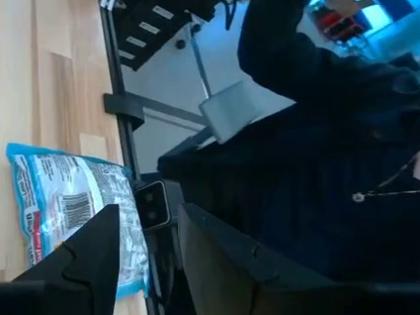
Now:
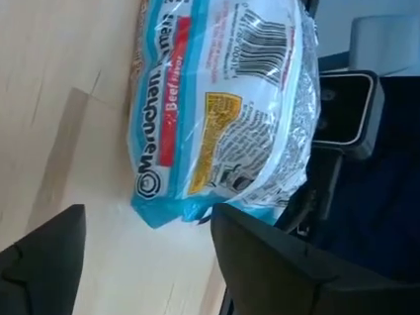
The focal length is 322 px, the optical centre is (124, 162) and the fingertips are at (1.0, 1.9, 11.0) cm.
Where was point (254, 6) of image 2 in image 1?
[66, 192]
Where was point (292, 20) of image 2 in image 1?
[88, 187]
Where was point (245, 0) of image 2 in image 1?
[61, 191]
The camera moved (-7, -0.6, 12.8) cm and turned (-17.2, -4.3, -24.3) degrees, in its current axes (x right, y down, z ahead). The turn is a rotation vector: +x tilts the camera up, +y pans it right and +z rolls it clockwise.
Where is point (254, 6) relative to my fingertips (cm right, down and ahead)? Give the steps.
Same point in image 1: (66, 192)
Lens distortion: small
Corrected for the turn = (66, 192) rotated by (17.2, 4.3, 24.3) degrees = (102, 75)
Disparity in x = 102 − 254 = -152 px
Pixels from centre = 102 − 124 = -22 px
Depth = (focal length × move right − pixels from centre × move ahead) ÷ disparity = (322 × (-7) − (-22) × 12.8) ÷ (-152) = (-2254 − (-281.6)) ÷ (-152) = -1972.4 ÷ (-152) = 13.0 cm
Right of the camera = (x − centre x) × depth ÷ focal length = (254 − 124) × 13.0 ÷ 322 = 5.2 cm
Down from the camera = (y − centre y) × depth ÷ focal length = (6 − 162) × 13.0 ÷ 322 = -6.3 cm
Offset = (right, down, depth) − fingertips = (5.2, -6.3, 13.0) − (1.0, 1.9, 11.0) = (4.2, -8.2, 2.0) cm
Would closing now pinch that exact spot? no
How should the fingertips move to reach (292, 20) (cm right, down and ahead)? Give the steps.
Same point in image 1: (88, 187)
Lens distortion: small
Corrected for the turn = (88, 187) rotated by (17.2, 4.3, 24.3) degrees = (125, 80)
Disparity in x = 125 − 292 = -167 px
Pixels from centre = 125 − 124 = 1 px
Depth = (focal length × move right − pixels from centre × move ahead) ÷ disparity = (322 × (-7) − 1 × 12.8) ÷ (-167) = (-2254 − 12.8) ÷ (-167) = -2266.8 ÷ (-167) = 13.6 cm
Right of the camera = (x − centre x) × depth ÷ focal length = (292 − 124) × 13.6 ÷ 322 = 7.1 cm
Down from the camera = (y − centre y) × depth ÷ focal length = (20 − 162) × 13.6 ÷ 322 = -6.0 cm
Offset = (right, down, depth) − fingertips = (7.1, -6.0, 13.6) − (1.0, 1.9, 11.0) = (6.1, -7.9, 2.6) cm
Would closing now pinch that exact spot? no
